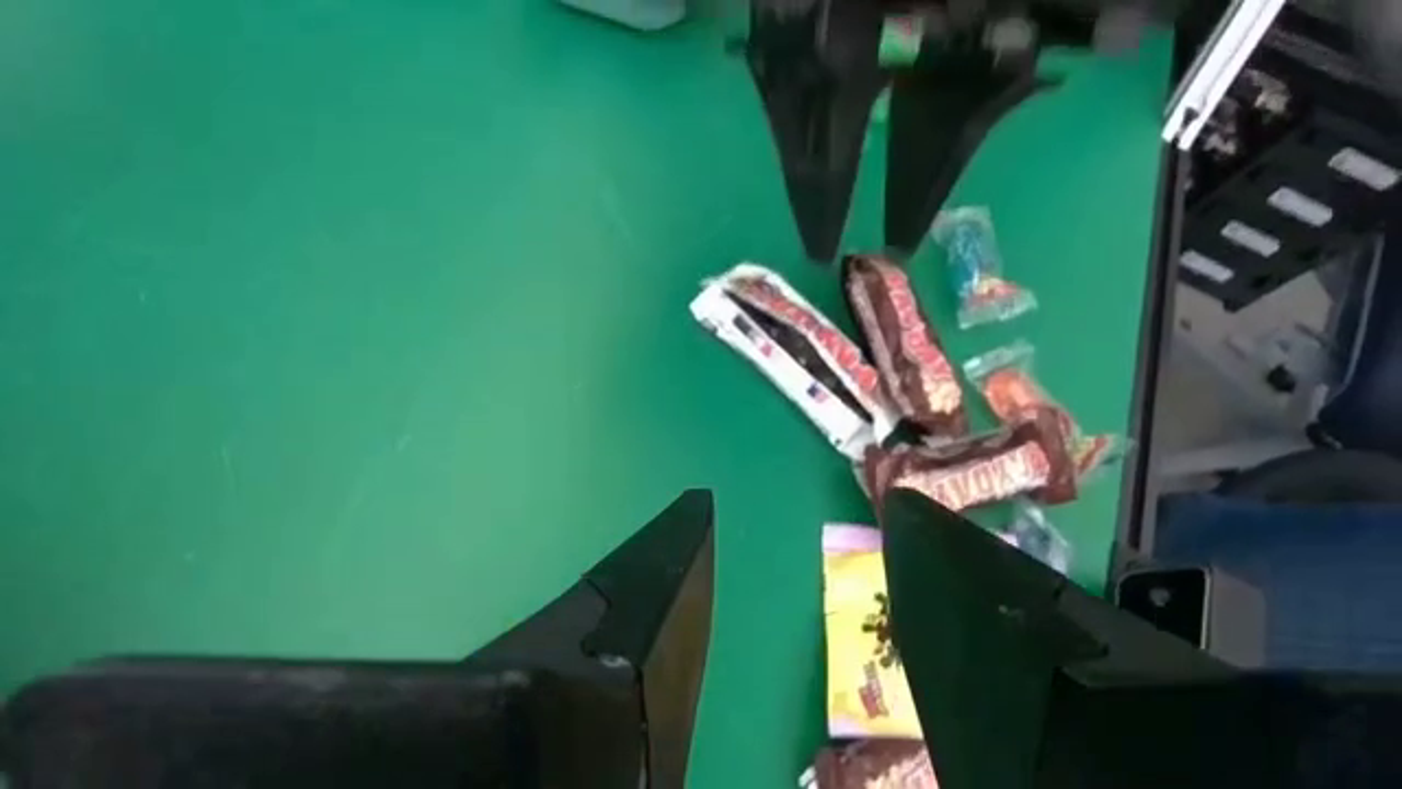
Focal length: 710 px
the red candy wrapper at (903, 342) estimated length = 3.6 inches
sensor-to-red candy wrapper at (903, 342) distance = 12.4 inches
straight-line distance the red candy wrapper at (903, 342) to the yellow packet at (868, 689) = 5.7 inches
